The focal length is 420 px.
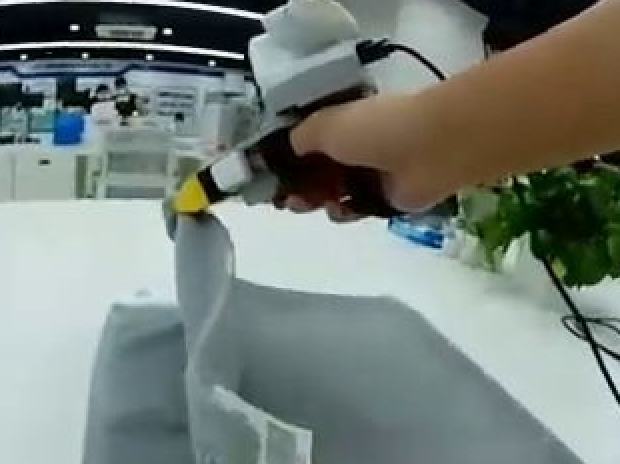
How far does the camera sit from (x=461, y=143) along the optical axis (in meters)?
0.20

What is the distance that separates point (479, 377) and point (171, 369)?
0.984 ft

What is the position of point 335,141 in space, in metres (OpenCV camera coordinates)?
(0.015, -0.052, 0.240)

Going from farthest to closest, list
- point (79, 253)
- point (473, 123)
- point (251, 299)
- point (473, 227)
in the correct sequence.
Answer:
point (473, 227) > point (79, 253) > point (251, 299) > point (473, 123)

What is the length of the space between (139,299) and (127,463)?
249 millimetres

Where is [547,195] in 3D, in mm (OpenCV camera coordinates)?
(436, -88, 697)

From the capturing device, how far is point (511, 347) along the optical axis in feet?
1.60

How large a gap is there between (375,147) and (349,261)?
0.51m

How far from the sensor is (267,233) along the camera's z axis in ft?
2.67

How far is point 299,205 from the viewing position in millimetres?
300

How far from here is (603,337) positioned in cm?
62.4

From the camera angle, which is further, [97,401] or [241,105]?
[241,105]

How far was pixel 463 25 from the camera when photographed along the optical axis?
3.36m

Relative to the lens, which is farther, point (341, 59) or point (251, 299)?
point (251, 299)

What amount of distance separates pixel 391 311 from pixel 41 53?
6.70 m

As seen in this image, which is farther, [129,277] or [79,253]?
[79,253]

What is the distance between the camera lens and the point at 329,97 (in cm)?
25.9

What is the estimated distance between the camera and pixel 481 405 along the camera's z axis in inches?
13.39

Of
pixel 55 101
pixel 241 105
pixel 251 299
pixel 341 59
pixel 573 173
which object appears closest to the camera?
pixel 341 59

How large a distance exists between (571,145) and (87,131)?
319.5cm

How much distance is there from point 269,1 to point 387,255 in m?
4.86

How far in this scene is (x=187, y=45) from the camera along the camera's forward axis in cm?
573.5

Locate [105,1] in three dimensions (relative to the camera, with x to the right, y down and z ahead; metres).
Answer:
(-2.251, -2.913, 4.133)
